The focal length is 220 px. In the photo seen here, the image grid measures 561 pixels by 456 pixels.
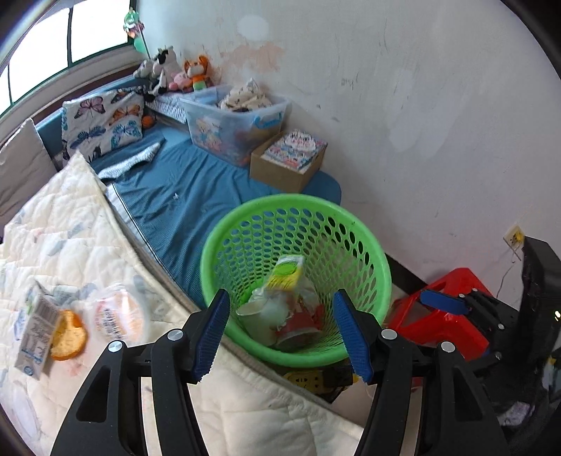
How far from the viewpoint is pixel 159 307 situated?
0.613 feet

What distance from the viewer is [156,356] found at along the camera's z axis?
0.198 feet

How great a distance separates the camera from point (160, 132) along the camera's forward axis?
100.0cm

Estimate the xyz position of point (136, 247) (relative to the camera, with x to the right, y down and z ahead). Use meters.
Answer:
(-0.186, 0.011, 0.237)

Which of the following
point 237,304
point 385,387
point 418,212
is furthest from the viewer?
point 418,212

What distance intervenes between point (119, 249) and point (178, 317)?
124 mm

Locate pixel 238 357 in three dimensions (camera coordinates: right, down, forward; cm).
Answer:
(-3.9, 11.2, 17.9)

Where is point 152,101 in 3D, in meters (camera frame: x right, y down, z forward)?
(-0.823, -0.887, 1.012)

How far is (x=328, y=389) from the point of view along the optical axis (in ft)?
1.162

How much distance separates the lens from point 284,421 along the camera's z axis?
0.141 m

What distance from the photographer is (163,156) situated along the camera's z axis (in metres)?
0.845

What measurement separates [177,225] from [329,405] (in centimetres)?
63.6

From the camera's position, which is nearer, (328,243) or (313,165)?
(328,243)

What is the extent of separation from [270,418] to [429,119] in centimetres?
83.5

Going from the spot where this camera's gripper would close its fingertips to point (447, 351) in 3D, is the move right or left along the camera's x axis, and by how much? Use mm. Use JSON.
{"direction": "right", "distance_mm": 66}

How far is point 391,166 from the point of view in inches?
27.97

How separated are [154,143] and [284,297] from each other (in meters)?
1.038

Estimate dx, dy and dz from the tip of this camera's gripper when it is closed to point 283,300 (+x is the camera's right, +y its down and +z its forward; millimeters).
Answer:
(8, 78, 255)

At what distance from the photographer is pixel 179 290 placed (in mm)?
216

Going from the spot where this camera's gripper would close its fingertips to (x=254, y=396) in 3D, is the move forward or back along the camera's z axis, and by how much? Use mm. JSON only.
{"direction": "forward", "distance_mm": 23}

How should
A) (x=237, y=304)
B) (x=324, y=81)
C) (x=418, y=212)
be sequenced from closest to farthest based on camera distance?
(x=237, y=304) → (x=324, y=81) → (x=418, y=212)

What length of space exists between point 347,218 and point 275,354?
0.800 feet

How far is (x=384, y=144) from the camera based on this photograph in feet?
2.214

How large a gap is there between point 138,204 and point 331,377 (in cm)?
78.8

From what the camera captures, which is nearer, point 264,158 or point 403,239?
point 264,158

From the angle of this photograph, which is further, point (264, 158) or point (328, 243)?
point (264, 158)

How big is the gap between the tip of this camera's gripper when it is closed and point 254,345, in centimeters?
11.8
